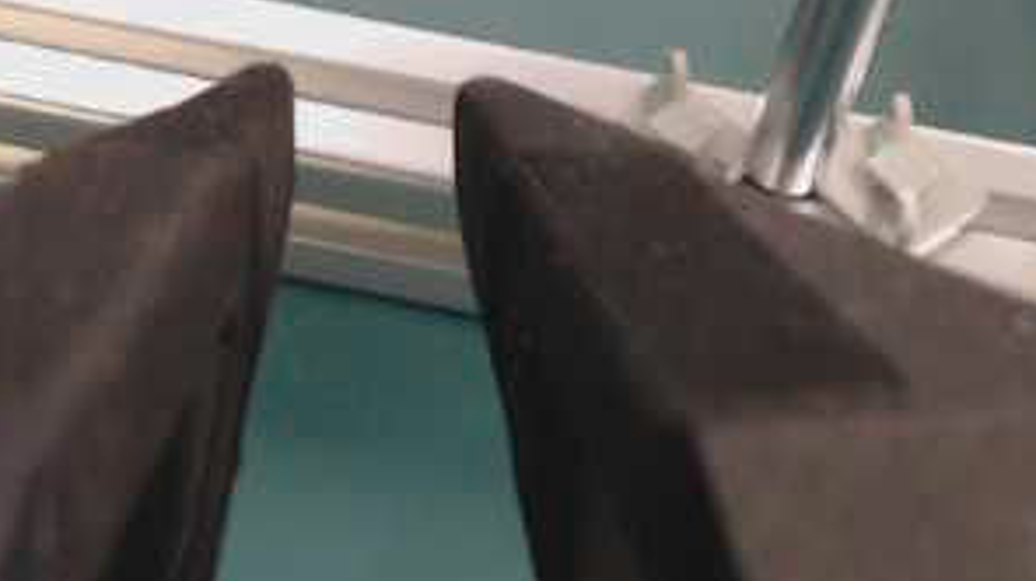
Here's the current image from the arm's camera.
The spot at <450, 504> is zero centimetres above the work surface.
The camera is twenty-eight centimetres above the work surface.
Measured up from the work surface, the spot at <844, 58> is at six centimetres.
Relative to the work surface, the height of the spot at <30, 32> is two centimetres.
